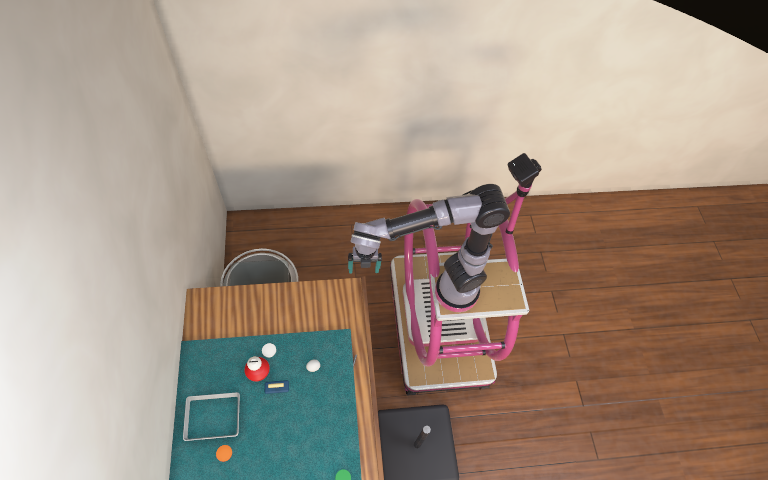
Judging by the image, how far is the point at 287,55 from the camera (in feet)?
8.175

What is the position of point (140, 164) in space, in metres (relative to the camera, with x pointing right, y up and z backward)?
(-0.862, 0.267, -1.924)

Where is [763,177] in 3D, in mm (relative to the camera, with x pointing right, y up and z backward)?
(2673, 440, -3828)

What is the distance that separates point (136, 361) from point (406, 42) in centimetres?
174.6

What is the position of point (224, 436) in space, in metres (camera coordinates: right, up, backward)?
(-0.618, -0.761, -2.105)

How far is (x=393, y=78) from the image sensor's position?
2.678 m

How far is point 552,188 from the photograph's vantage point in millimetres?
3680

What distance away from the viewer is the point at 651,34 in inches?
102.31

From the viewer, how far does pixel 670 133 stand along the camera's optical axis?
10.772 feet

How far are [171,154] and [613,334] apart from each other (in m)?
2.632

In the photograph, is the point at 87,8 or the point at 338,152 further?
the point at 338,152

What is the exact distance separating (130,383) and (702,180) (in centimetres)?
375.8

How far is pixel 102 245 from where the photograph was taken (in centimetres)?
156.3

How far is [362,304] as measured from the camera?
245.3 cm

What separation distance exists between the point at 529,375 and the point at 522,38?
5.937 ft

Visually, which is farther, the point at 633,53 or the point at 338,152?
the point at 338,152

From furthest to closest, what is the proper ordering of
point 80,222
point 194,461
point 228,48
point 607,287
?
point 607,287 → point 228,48 → point 194,461 → point 80,222

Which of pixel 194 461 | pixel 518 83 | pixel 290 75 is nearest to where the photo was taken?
pixel 194 461

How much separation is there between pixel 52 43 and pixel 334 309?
1.478m

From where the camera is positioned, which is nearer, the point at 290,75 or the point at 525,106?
the point at 290,75

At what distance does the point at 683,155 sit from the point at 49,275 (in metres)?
3.564

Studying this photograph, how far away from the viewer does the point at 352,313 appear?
7.967 ft

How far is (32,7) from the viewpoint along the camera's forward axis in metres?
1.252
